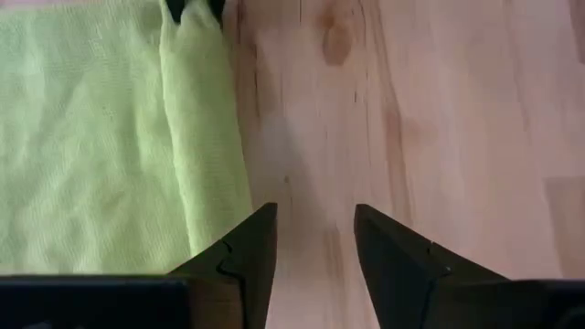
The distance from the camera to the spot at pixel (405, 45) comes out to 16.8 centimetres.
Of the spot at pixel (192, 152) and the spot at pixel (316, 146), the one sitting further away is the spot at pixel (316, 146).
Between the spot at pixel (438, 255) and the spot at pixel (80, 89), the greater distance from the camera belongs to the spot at pixel (80, 89).
Relative to the camera, the spot at pixel (33, 105) sits at a depth of 14.6 centimetres.
The spot at pixel (438, 255) and the spot at pixel (33, 105) sit about 18.8 centimetres from each other.
Relative to the camera, the spot at pixel (64, 32) sits at a depth of 15.2 centimetres.
Taking depth into account, the spot at pixel (64, 32) and the spot at pixel (405, 45) are 18.3 centimetres apart.
